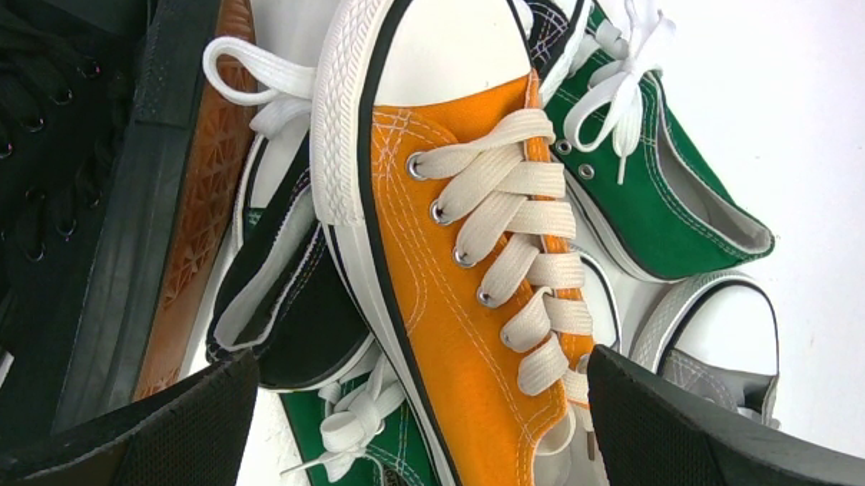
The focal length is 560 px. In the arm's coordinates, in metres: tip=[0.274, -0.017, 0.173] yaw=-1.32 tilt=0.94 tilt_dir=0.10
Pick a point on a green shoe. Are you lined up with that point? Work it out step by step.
Green shoe: pixel (662, 211)
Spot straight below the gripper: (383, 348)
Gap right in the image ≈ 0.149 m
Gap up in the image ≈ 0.065 m
Image right, in the arm's axes = (cos(yaw), sin(yaw)) = (cos(-1.32), sin(-1.32)) = (0.248, -0.969)
Image up, in the arm's axes = (-sin(yaw), cos(yaw)) = (0.969, 0.248)
Move = gap right × image right + gap up × image up = 0.149 × (0.248, -0.969) + 0.065 × (0.969, 0.248) = (0.100, -0.128) m
Goal = tip + move = (0.274, -0.017) + (0.100, -0.128) = (0.374, -0.145) m
Distance to move = √(0.100² + (-0.128)²) = 0.162 m
Lined up (within 0.02 m)? 0.162 ≥ 0.02, so no
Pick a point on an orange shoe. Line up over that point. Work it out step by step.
Orange shoe: pixel (438, 189)
Spot straight below the gripper: (383, 348)
Gap right in the image ≈ 0.013 m
Gap up in the image ≈ 0.052 m
Image right, in the arm's axes = (cos(yaw), sin(yaw)) = (cos(-1.32), sin(-1.32)) = (0.248, -0.969)
Image up, in the arm's axes = (-sin(yaw), cos(yaw)) = (0.969, 0.248)
Move = gap right × image right + gap up × image up = 0.013 × (0.248, -0.969) + 0.052 × (0.969, 0.248) = (0.054, 0.000) m
Goal = tip + move = (0.274, -0.017) + (0.054, 0.000) = (0.328, -0.017) m
Distance to move = √(0.054² + 0.000²) = 0.054 m
Lined up to begin with (within 0.02 m)? 0.054 ≥ 0.02, so no
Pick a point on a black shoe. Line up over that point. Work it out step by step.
Black shoe: pixel (53, 17)
Spot straight below the gripper: (383, 348)
Gap right in the image ≈ -0.136 m
Gap up in the image ≈ 0.139 m
Image right, in the arm's axes = (cos(yaw), sin(yaw)) = (cos(-1.32), sin(-1.32)) = (0.248, -0.969)
Image up, in the arm's axes = (-sin(yaw), cos(yaw)) = (0.969, 0.248)
Move = gap right × image right + gap up × image up = -0.136 × (0.248, -0.969) + 0.139 × (0.969, 0.248) = (0.101, 0.166) m
Goal = tip + move = (0.274, -0.017) + (0.101, 0.166) = (0.375, 0.149) m
Distance to move = √(0.101² + 0.166²) = 0.194 m
Lined up to begin with (within 0.02 m)? 0.194 ≥ 0.02, so no
